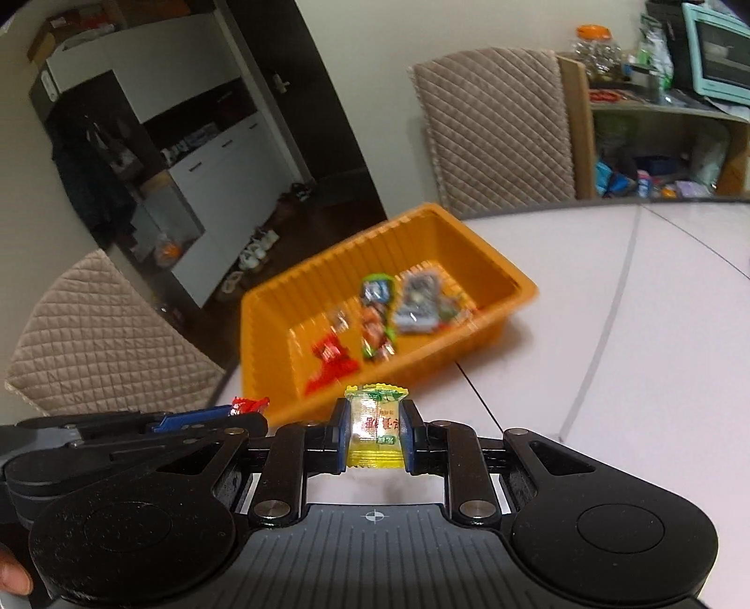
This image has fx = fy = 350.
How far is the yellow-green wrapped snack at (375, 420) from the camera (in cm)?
14.4
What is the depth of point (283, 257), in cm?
226.1
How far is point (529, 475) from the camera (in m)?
0.067
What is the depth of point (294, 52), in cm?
216.4
